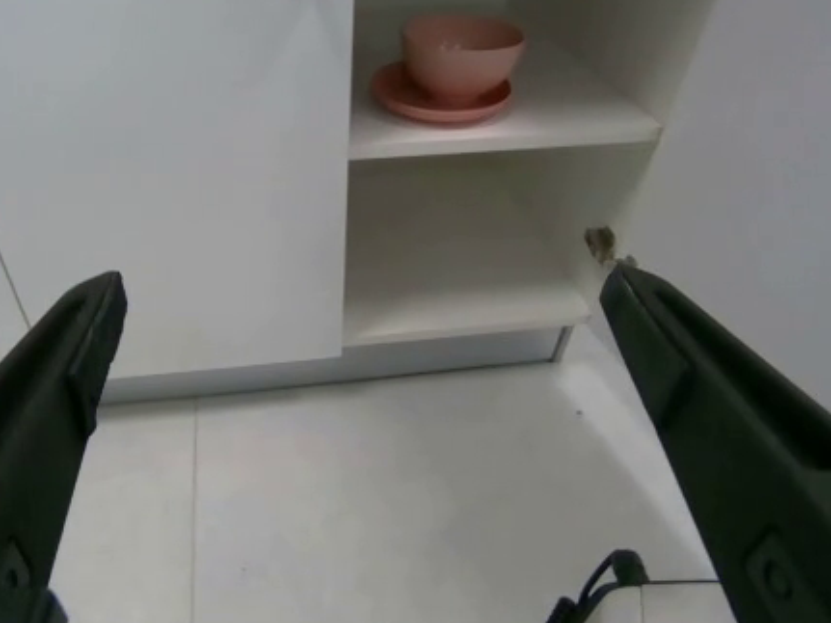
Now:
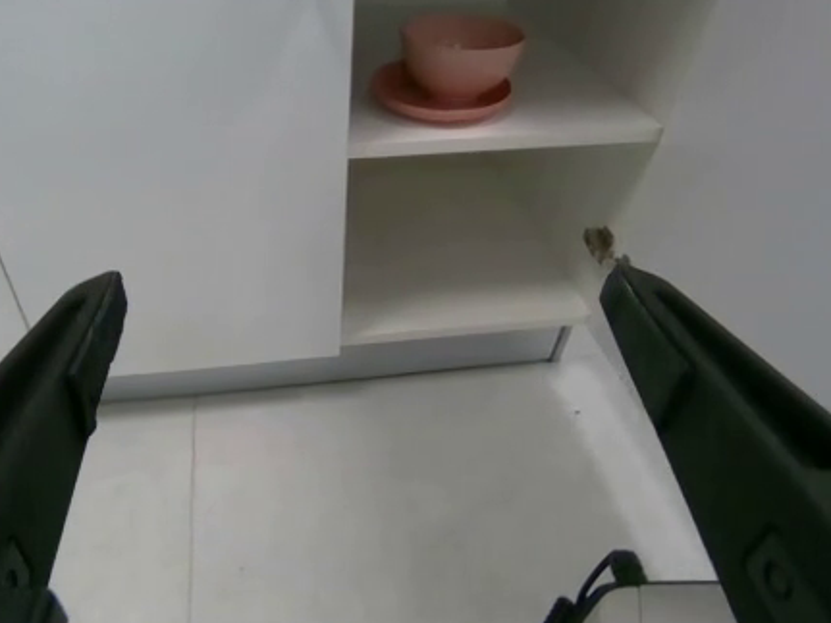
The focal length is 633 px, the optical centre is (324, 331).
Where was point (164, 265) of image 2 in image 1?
[166, 266]
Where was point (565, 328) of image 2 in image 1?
[567, 329]
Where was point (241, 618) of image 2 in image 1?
[244, 619]
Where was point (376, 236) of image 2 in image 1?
[377, 237]
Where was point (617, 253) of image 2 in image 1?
[620, 254]
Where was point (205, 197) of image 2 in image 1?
[206, 199]
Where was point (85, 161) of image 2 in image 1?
[87, 162]
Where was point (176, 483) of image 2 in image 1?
[178, 484]
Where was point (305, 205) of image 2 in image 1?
[306, 206]
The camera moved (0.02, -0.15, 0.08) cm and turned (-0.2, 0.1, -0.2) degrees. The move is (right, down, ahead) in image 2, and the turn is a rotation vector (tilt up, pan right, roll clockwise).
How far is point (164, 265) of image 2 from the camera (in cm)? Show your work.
In image 1: (166, 266)
Lens distortion: small
With the camera's turn undone = (166, 266) rotated by (0.2, -0.1, 0.2) degrees = (165, 263)
Disparity in y = 263 - 265 = -2 px, too small to triangulate
Depth ≈ 71.0 cm
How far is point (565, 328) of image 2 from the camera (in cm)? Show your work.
In image 1: (567, 329)
Lens distortion: small
With the camera's turn undone = (567, 329) rotated by (0.2, -0.1, 0.2) degrees = (566, 328)
Disparity in x = 566 - 565 = 1 px, too small to triangulate
Depth ≈ 95.4 cm
